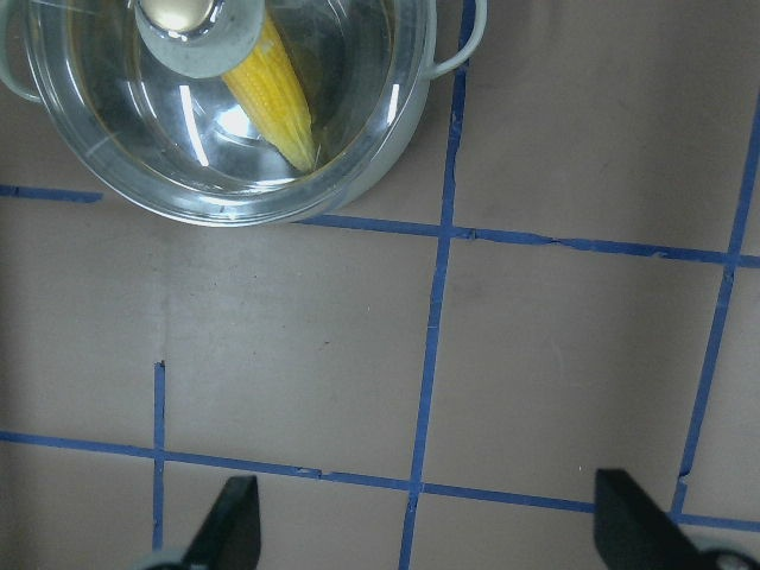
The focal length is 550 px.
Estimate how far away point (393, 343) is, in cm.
48.9
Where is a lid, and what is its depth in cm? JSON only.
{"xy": [215, 131], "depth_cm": 41.7}
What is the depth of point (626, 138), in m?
0.443
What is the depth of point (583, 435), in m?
0.491
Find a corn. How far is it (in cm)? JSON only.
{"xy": [265, 86], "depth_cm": 35.7}
